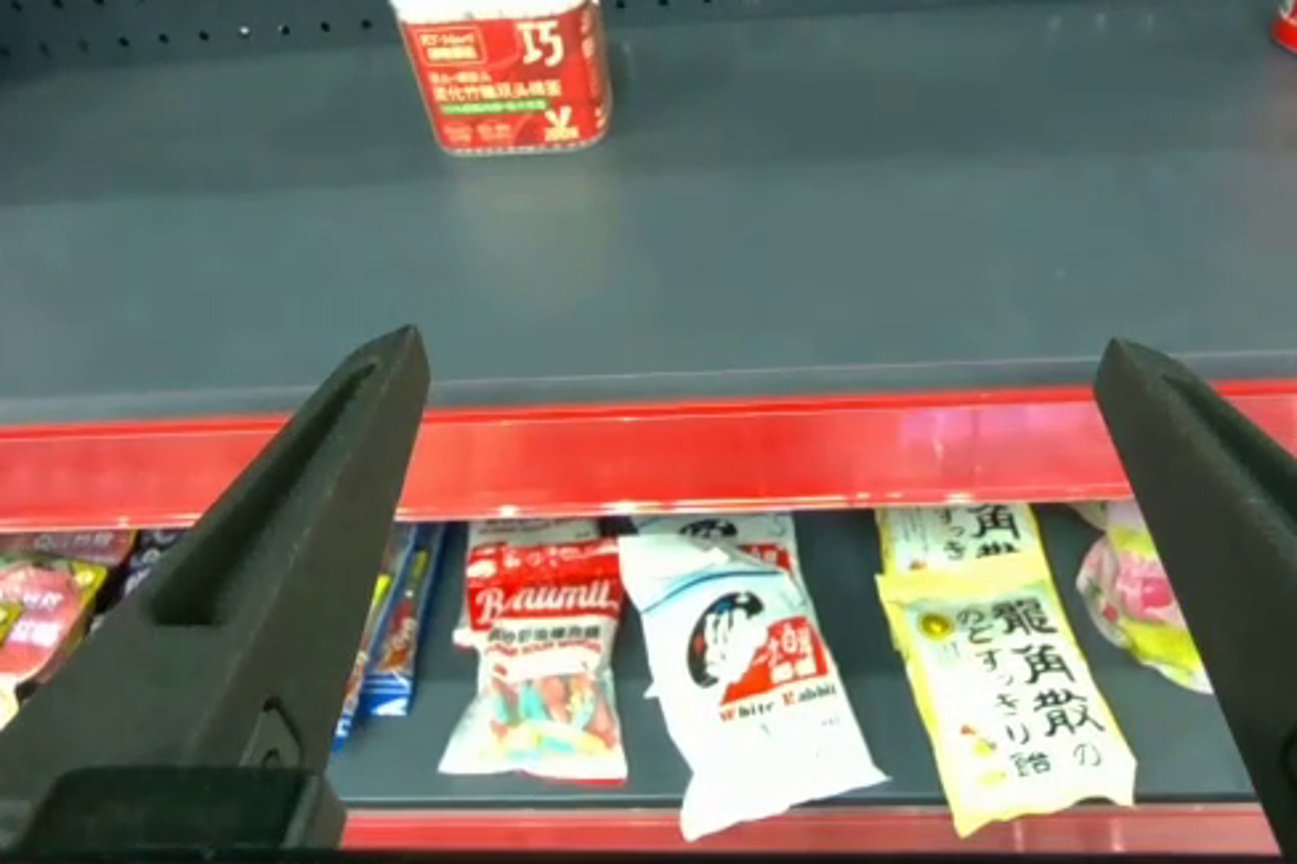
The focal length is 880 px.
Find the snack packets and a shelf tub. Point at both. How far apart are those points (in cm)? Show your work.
Snack packets: at (745, 679), depth ≈ 60.0 cm
Shelf tub: at (493, 38), depth ≈ 37.1 cm
Gap in the image plane ≈ 36.6 cm
Depth gap = 60.0 - 37.1 = 22.9 cm
Total distance = sqrt(gap in the image plane^2 + depth gap^2) = sqrt(36.6^2 + 22.9^2) = 43.2 cm
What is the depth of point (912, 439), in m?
0.29
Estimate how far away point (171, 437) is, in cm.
30.3
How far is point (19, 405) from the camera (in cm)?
31.2
